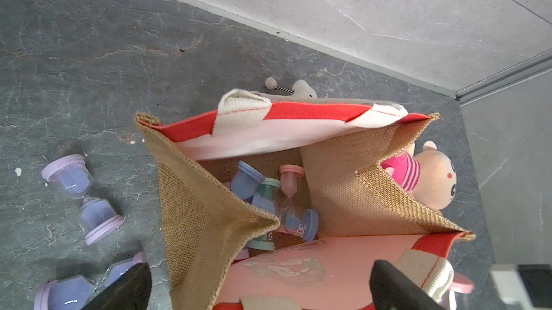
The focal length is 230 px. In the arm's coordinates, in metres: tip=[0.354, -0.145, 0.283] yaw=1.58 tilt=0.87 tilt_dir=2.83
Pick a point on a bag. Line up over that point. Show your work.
Bag: at (289, 302)
Where the gripper would land: (235, 266)
Offset right in the image ≈ 0.044 m
Offset up in the image ≈ -0.024 m
Image right, in the arm's axes = (cos(yaw), sin(yaw)) = (cos(1.58), sin(1.58)) = (-0.009, 1.000)
Image up, in the arm's axes = (-sin(yaw), cos(yaw)) = (-1.000, -0.009)
Move = offset right * image right + offset up * image up = 0.044 * (-0.009, 1.000) + (-0.024) * (-1.000, -0.009) = (0.024, 0.044) m
New position = tip + move = (0.354, -0.145) + (0.024, 0.044) = (0.378, -0.101) m
Length of the move = sqrt(0.024^2 + 0.044^2) = 0.050 m
Lined up already (within 0.02 m)? 0.050 >= 0.02, so no
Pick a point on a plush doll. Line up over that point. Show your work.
Plush doll: at (301, 90)
Where the gripper would land: (235, 266)
Offset right in the image ≈ 0.164 m
Offset up in the image ≈ 0.256 m
Image right, in the arm's axes = (cos(yaw), sin(yaw)) = (cos(1.58), sin(1.58)) = (-0.009, 1.000)
Image up, in the arm's axes = (-sin(yaw), cos(yaw)) = (-1.000, -0.009)
Move = offset right * image right + offset up * image up = 0.164 * (-0.009, 1.000) + 0.256 * (-1.000, -0.009) = (-0.257, 0.162) m
New position = tip + move = (0.354, -0.145) + (-0.257, 0.162) = (0.097, 0.017) m
Length of the move = sqrt((-0.257)^2 + 0.162^2) = 0.304 m
Lined up already (within 0.02 m)? 0.304 >= 0.02, so no
